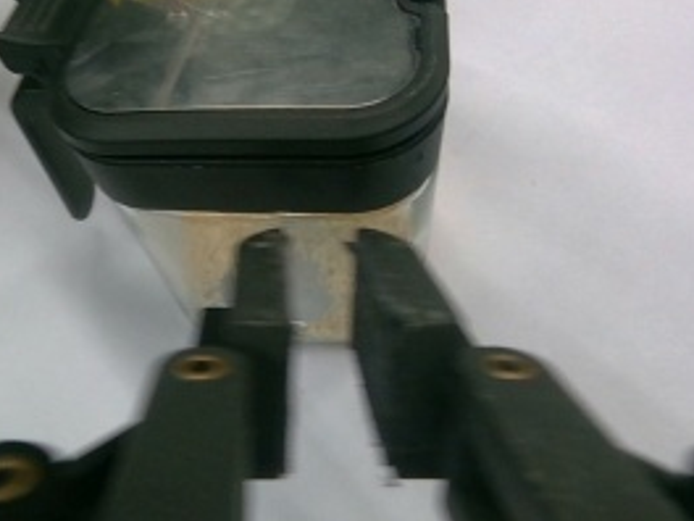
Input: Checking: how far is the surface at x=511, y=35 from my camera right now?
Output: ~23.1 centimetres
Input: Camera distance of the surface at x=676, y=409?
Output: ~15.4 centimetres
Input: i need the depth for the surface at x=51, y=501
Output: ~5.2 centimetres
Input: Is the surface at x=114, y=390 set back farther from the camera than the surface at x=101, y=19?
Output: Yes
Input: I'd like the distance from the camera to the surface at x=46, y=198.
Output: ~20.1 centimetres
Input: What's the 3D distance the surface at x=511, y=35 to the surface at x=51, y=501?
Output: ~22.9 centimetres
Input: Tell me the distance from the viewpoint to the surface at x=109, y=132.
Output: ~9.4 centimetres
